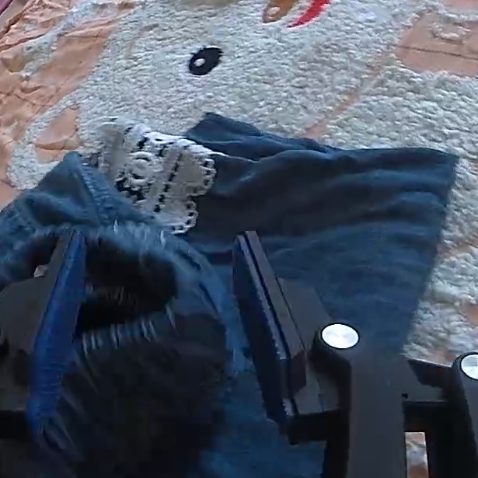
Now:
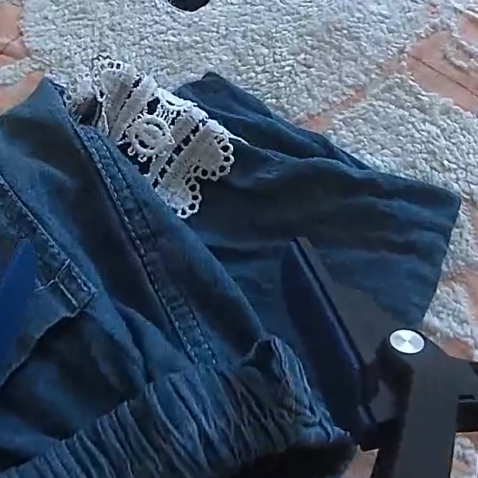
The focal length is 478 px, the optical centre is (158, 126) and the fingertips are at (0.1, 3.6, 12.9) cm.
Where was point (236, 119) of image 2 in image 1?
[228, 143]
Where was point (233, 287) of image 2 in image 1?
[217, 287]
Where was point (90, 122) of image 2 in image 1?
[96, 169]
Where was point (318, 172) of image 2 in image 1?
[292, 165]
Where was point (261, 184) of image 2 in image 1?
[243, 188]
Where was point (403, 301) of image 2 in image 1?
[396, 268]
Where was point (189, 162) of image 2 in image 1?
[181, 185]
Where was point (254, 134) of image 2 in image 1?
[244, 151]
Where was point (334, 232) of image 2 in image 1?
[320, 216]
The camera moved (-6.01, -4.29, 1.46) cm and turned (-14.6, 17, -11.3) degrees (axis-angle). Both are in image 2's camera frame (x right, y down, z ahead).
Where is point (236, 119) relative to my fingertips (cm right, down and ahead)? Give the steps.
In image 1: (228, 143)
Lens distortion: small
Without the rotation = (228, 143) rotated by (14.6, -17, 11.3) degrees = (93, 19)
Parallax in x = 93 - 236 = -143 px
Pixels from centre = 93 - 158 = -65 px
Depth = (focal length * move right - pixels from centre * move ahead) / parallax = (478 * (-6.01) - (-65) * 1.46) / (-143) = (-2872.78 - (-94.9)) / (-143) = -2777.88 / (-143) = 19.4 cm
Right of the camera = (x - centre x) * depth / focal length = (236 - 158) * 19.4 / 478 = 3.2 cm
Down from the camera = (y - centre y) * depth / focal length = (119 - 126) * 19.4 / 478 = -0.3 cm
Offset = (right, down, depth) - fingertips = (3.2, -0.3, 19.4) - (0.1, 3.6, 12.9) = (3.1, -3.9, 6.5) cm
Between the fingers? no
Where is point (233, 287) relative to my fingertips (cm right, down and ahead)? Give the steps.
In image 1: (217, 287)
Lens distortion: small
Without the rotation = (217, 287) rotated by (14.6, -17, 11.3) degrees = (55, 155)
Parallax in x = 55 - 233 = -178 px
Pixels from centre = 55 - 158 = -103 px
Depth = (focal length * move right - pixels from centre * move ahead) / parallax = (478 * (-6.01) - (-103) * 1.46) / (-178) = (-2872.78 - (-150.38)) / (-178) = -2722.4 / (-178) = 15.3 cm
Right of the camera: about 2.5 cm
Down from the camera: about 5.4 cm
Offset = (right, down, depth) - fingertips = (2.5, 5.4, 15.3) - (0.1, 3.6, 12.9) = (2.4, 1.8, 2.4) cm
Between the fingers? no
